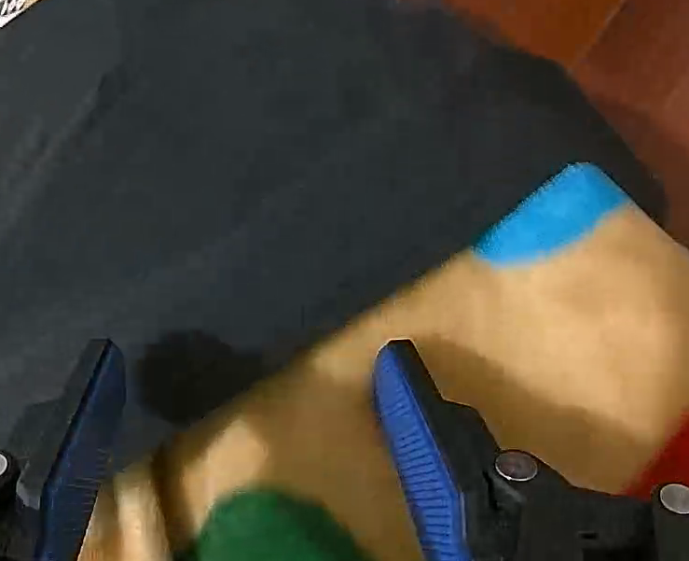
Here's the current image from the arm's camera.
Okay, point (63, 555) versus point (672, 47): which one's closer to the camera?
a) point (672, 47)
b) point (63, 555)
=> b)
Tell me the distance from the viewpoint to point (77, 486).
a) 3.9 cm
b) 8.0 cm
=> b)
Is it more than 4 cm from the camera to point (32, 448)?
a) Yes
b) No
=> a)
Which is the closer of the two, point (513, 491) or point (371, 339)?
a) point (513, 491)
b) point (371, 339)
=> a)
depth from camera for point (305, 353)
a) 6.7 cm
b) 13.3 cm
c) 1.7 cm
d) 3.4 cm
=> b)
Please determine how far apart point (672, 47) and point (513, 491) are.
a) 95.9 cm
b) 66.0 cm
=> b)
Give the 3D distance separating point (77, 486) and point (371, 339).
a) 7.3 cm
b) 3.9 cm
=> a)
